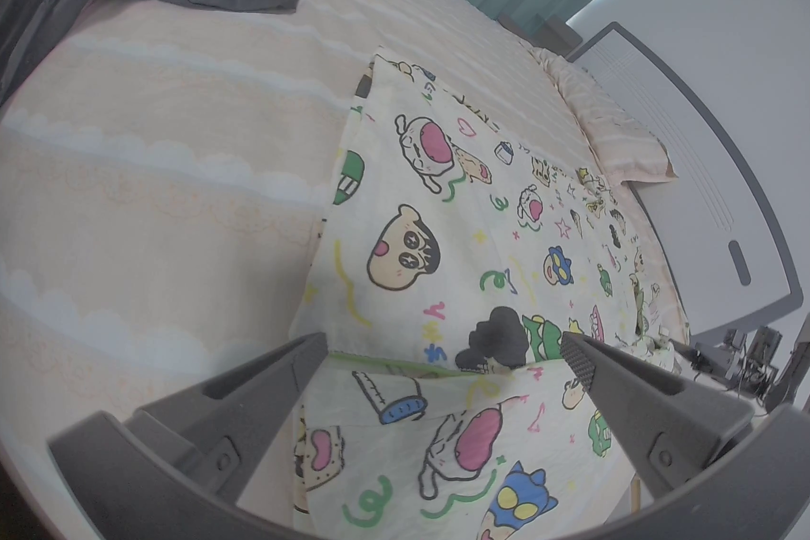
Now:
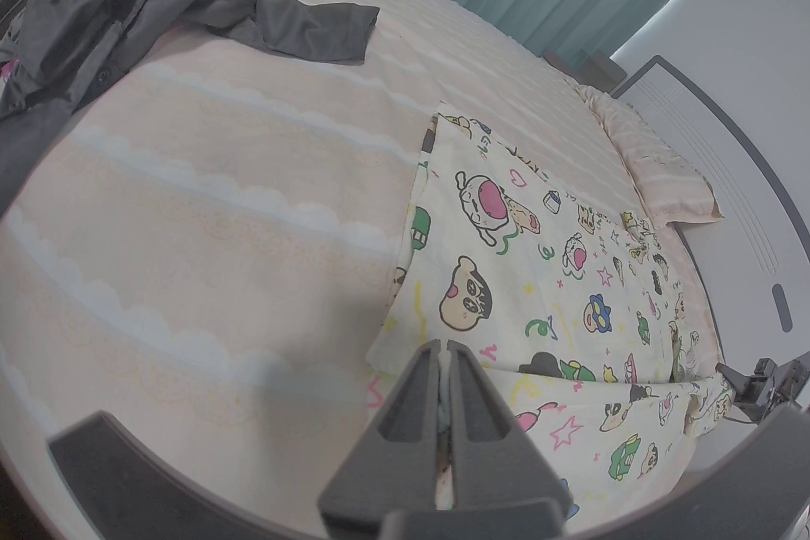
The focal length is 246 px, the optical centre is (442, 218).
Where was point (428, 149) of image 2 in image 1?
[363, 94]
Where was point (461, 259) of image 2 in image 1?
[401, 207]
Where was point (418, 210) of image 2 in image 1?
[349, 154]
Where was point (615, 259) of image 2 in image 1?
[572, 211]
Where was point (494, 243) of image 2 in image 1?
[439, 190]
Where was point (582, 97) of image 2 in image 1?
[536, 59]
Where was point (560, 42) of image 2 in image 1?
[515, 7]
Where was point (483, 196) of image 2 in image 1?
[425, 139]
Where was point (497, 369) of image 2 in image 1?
[449, 330]
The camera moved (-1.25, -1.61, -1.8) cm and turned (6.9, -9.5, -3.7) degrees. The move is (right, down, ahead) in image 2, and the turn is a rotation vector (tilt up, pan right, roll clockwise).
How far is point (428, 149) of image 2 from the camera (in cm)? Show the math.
Match in image 1: (363, 94)
Lens distortion: too large to triangulate
Depth ≈ 20.0 cm
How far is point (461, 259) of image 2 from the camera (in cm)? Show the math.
Match in image 1: (401, 207)
Lens distortion: small
Corrected for the turn = (401, 207) rotated by (-6.9, 9.5, 3.7) degrees = (442, 235)
Disparity in y = 235 - 259 = -24 px
Pixels from centre = 235 - 218 = 17 px
Depth = (focal length · move down - pixels from centre · move ahead) / disparity = (246 · (-1.61) - 17 · (-1.8)) / (-24) = (-396.06 - (-30.6)) / (-24) = -365.46 / (-24) = 15.2 cm
